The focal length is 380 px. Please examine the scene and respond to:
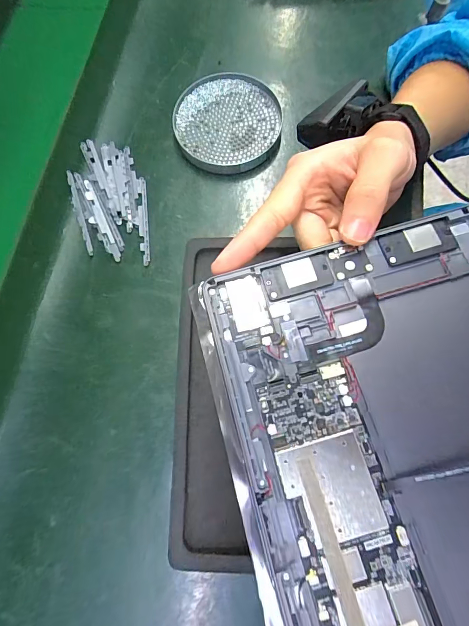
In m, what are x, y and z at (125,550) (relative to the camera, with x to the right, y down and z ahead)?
(-0.085, 0.175, 0.331)

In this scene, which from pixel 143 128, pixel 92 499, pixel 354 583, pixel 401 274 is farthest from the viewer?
pixel 143 128

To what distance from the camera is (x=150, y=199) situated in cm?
37.0

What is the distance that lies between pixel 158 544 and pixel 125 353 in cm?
14.7

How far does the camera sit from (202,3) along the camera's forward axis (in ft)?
1.322

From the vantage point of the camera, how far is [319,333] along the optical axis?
20.5 cm

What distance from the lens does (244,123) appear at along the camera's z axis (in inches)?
14.67

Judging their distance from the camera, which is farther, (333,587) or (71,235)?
(71,235)

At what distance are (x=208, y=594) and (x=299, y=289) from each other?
0.800 feet

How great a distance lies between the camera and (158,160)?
0.379 metres

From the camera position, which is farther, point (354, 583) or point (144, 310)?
point (144, 310)

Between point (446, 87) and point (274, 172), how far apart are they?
0.167 m

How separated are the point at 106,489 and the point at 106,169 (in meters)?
0.292

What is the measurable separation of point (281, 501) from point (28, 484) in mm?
247

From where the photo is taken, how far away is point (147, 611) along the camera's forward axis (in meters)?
0.322

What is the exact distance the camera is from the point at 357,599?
7.07 inches

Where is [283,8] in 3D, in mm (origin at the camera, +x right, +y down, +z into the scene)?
(61, -385, 409)

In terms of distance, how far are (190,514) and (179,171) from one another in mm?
305

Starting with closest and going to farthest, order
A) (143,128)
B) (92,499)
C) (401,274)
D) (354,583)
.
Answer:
(354,583) < (401,274) < (92,499) < (143,128)

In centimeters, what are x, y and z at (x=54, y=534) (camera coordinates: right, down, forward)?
(-14.3, 16.6, 33.3)

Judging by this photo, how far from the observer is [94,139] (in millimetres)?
374

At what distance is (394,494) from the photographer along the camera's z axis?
18.8 cm
